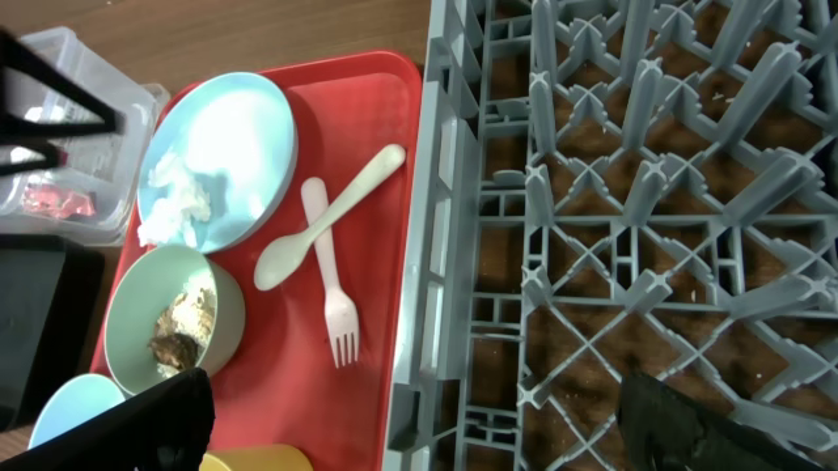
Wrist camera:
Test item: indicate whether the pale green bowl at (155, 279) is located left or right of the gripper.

left

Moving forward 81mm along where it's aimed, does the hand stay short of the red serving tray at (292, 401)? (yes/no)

yes

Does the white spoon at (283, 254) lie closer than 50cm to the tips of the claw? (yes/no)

yes

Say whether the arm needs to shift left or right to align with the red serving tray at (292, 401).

left

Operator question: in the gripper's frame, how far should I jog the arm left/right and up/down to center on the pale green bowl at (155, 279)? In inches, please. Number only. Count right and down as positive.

[-8.8, 4.5]

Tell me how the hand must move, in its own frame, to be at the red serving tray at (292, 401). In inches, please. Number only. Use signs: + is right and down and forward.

[-3.7, 6.9, 6.5]

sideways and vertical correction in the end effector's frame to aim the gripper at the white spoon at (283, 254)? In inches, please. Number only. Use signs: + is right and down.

[-4.0, 3.1]

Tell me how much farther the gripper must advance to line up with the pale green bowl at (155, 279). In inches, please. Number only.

9.4

